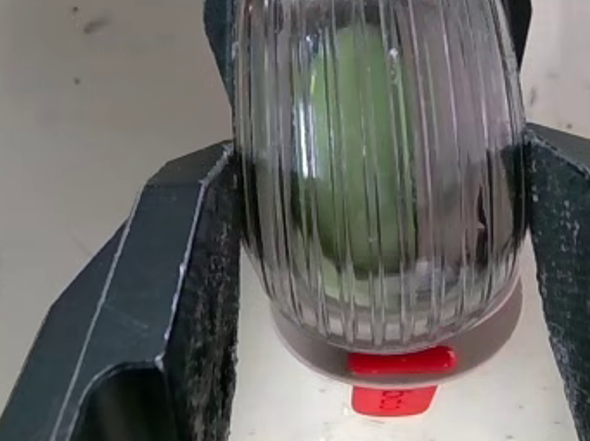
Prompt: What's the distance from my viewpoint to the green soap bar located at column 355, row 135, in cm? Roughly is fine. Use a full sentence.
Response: Looking through the camera, the green soap bar located at column 355, row 135 is about 9 centimeters away.

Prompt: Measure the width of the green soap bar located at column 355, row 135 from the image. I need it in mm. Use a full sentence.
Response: The estimated width of the green soap bar located at column 355, row 135 is 13 millimeters.

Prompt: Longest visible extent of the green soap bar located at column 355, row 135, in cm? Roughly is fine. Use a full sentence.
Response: Measured end to end, the green soap bar located at column 355, row 135 is approximately 3 centimeters.

